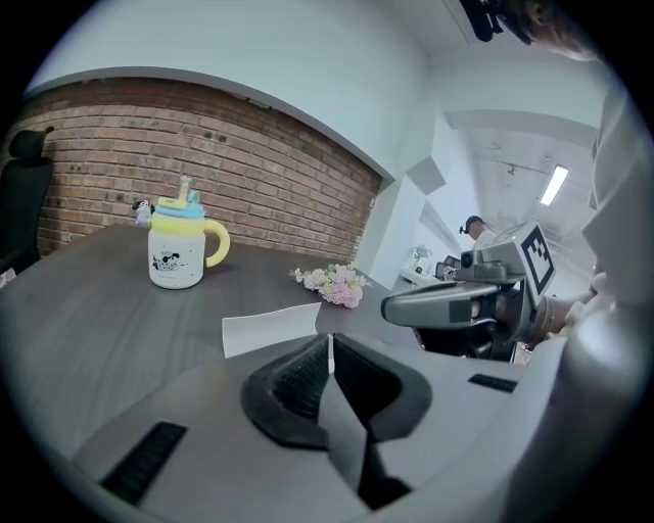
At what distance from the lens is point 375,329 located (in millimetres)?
349

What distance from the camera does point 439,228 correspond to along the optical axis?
1.887 meters

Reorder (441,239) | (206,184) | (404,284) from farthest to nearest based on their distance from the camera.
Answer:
1. (441,239)
2. (404,284)
3. (206,184)

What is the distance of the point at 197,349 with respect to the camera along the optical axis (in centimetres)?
15.3

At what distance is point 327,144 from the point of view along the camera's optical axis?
779mm

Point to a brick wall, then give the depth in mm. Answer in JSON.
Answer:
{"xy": [204, 163], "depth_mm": 522}

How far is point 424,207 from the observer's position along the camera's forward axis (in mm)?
1411

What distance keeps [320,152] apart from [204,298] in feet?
2.943

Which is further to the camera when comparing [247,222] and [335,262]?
[335,262]

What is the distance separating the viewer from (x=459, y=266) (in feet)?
6.362

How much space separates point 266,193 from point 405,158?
960 millimetres

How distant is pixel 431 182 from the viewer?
101.2cm

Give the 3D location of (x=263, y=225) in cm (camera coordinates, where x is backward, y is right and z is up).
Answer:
(-77.9, -34.9, 18.8)

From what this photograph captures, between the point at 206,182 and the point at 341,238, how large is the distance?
0.873m

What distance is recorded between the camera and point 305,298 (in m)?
0.388

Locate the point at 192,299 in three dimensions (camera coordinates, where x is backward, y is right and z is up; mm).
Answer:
(-229, -254, -74)

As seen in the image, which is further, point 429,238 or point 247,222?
point 429,238

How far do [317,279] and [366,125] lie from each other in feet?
3.041
